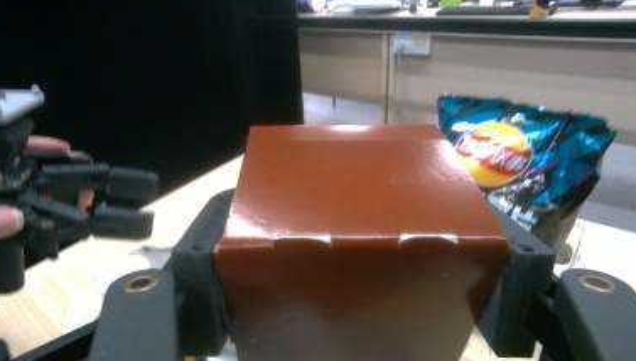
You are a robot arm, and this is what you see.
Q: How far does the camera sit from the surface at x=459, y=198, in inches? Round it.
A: ~3in
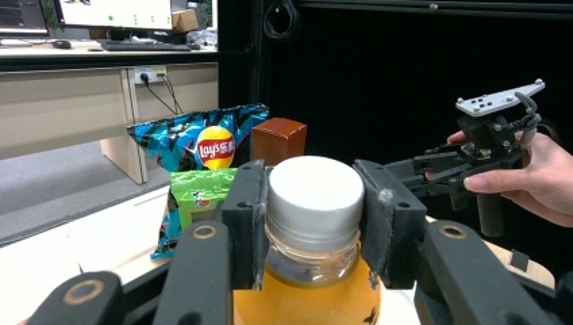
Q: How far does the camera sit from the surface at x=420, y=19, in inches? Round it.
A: ~40in
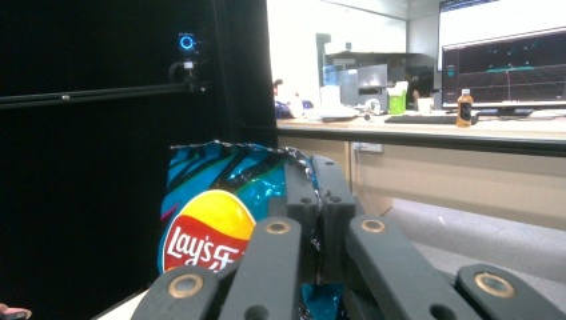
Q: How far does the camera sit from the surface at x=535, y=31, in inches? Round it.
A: ~51in
